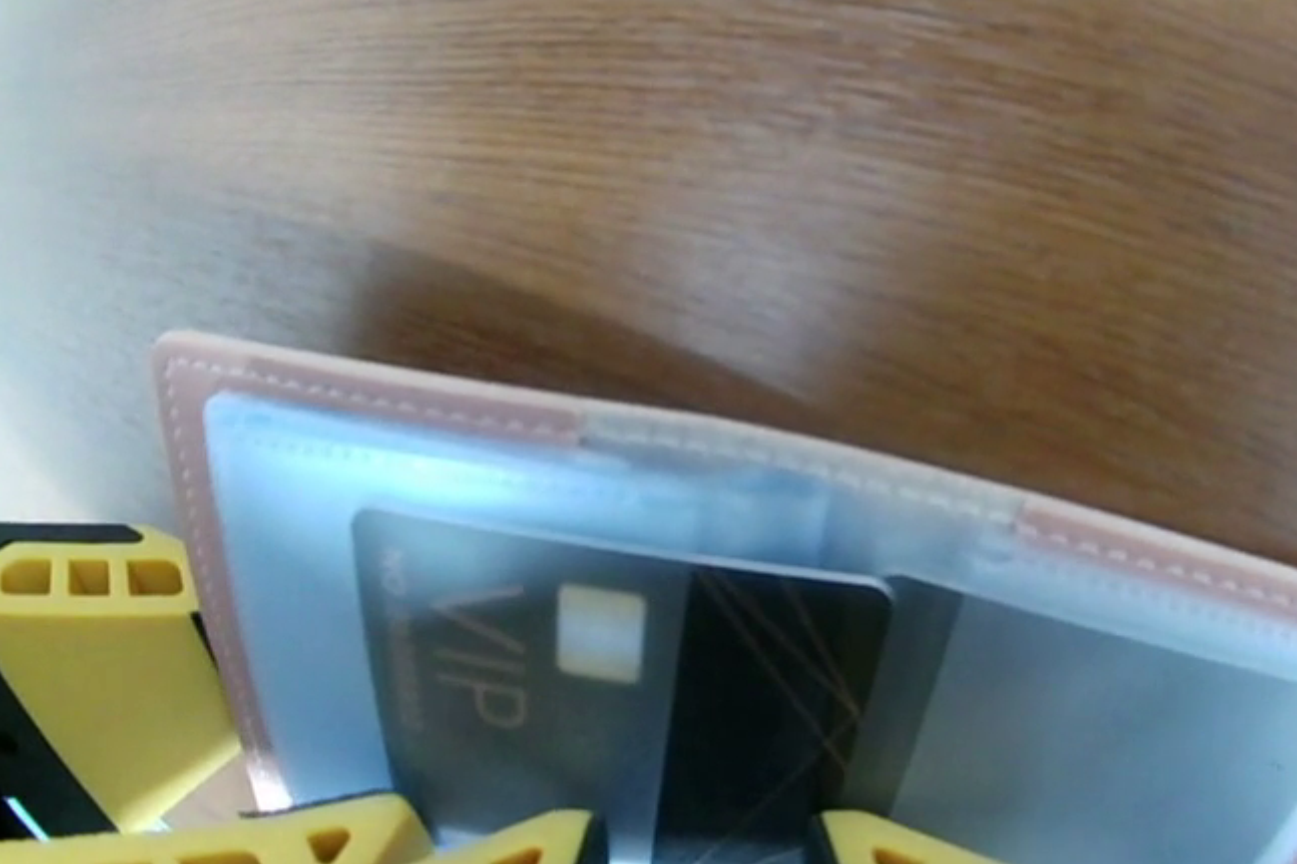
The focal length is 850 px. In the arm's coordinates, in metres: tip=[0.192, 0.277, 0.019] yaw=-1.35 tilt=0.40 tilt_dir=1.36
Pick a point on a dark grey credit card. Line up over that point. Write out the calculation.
Dark grey credit card: at (672, 696)
Where the gripper would land: (750, 822)
Offset right in the image ≈ -0.008 m
Offset up in the image ≈ 0.021 m
Image right, in the arm's axes = (cos(yaw), sin(yaw)) = (cos(-1.35), sin(-1.35)) = (0.219, -0.976)
Image up, in the arm's axes = (-sin(yaw), cos(yaw)) = (0.976, 0.219)
Move = offset right * image right + offset up * image up = -0.008 * (0.219, -0.976) + 0.021 * (0.976, 0.219) = (0.019, 0.012) m
New position = tip + move = (0.192, 0.277) + (0.019, 0.012) = (0.211, 0.289) m
Length of the move = sqrt(0.019^2 + 0.012^2) = 0.022 m
Lined up before the move (within 0.02 m)? 0.022 >= 0.02, so no
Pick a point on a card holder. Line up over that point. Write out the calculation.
Card holder: at (1179, 724)
Where the gripper would land: (750, 822)
Offset right in the image ≈ 0.045 m
Offset up in the image ≈ 0.021 m
Image right, in the arm's axes = (cos(yaw), sin(yaw)) = (cos(-1.35), sin(-1.35)) = (0.219, -0.976)
Image up, in the arm's axes = (-sin(yaw), cos(yaw)) = (0.976, 0.219)
Move = offset right * image right + offset up * image up = 0.045 * (0.219, -0.976) + 0.021 * (0.976, 0.219) = (0.030, -0.039) m
New position = tip + move = (0.192, 0.277) + (0.030, -0.039) = (0.222, 0.238) m
Length of the move = sqrt(0.030^2 + (-0.039)^2) = 0.049 m
Lined up before the move (within 0.02 m)? 0.049 >= 0.02, so no
